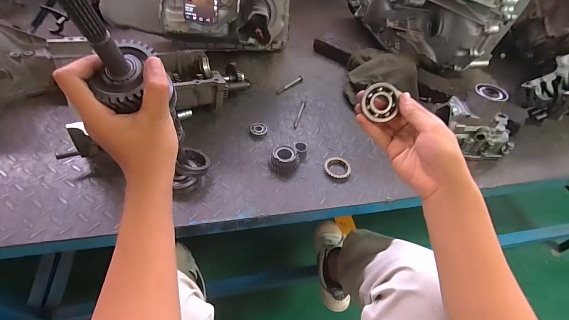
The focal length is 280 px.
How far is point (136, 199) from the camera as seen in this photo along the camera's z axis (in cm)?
29.2

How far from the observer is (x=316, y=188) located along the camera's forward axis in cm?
55.9

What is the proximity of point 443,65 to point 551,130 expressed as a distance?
0.32 m

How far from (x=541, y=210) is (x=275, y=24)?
4.885 ft

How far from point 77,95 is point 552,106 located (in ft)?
3.26

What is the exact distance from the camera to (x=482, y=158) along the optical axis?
64.2cm

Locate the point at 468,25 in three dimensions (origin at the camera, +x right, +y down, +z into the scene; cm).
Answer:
(47.1, -34.3, 72.0)

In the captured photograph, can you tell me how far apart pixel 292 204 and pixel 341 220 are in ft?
2.69

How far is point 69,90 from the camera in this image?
262 millimetres

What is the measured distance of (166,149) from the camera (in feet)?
0.99

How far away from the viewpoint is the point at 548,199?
1.29 meters

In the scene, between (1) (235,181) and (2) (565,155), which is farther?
(2) (565,155)

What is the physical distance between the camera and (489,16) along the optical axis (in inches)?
26.75

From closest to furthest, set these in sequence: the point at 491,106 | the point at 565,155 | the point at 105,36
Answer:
the point at 105,36, the point at 491,106, the point at 565,155

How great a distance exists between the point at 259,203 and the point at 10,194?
426mm

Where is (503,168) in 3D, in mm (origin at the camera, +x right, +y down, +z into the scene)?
(490, 19, 632)

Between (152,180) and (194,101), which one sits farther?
(194,101)

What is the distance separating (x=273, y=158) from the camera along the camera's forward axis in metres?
0.57

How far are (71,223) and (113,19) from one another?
459mm

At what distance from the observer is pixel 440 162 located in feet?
1.10

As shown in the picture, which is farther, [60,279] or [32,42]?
[60,279]

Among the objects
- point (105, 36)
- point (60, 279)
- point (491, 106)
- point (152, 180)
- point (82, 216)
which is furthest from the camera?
point (60, 279)

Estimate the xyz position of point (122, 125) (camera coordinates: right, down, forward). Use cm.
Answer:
(-16.4, -3.5, 28.4)
